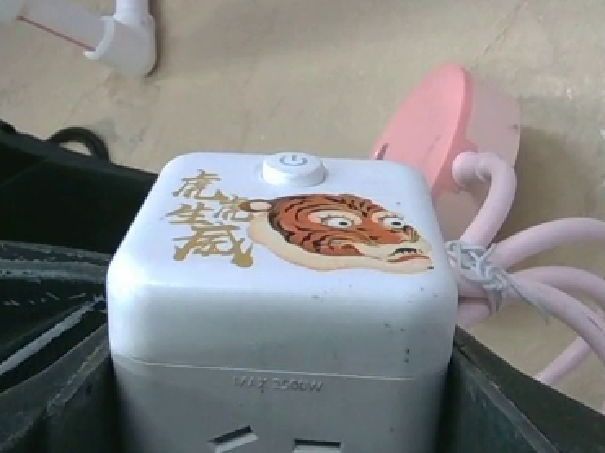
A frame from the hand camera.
Query: Quick one: depth of point (242, 106)? Tell me briefly.
Result: 17.8 in from the camera.
Query: What's the depth to point (359, 173)? Tell me briefly.
Result: Somewhere near 5.5 in.
Query: nearer the camera? point (198, 310) or point (516, 220)
Tell me briefly.
Result: Point (198, 310), it seems.
Query: Can you tell how far point (375, 69) is from the camera? Tell me briefly.
Result: 15.2 in from the camera.
Query: Point (548, 160) or point (362, 237): which one is farther away from the camera? Answer in a sentence.
Result: Point (548, 160) sits farther back.
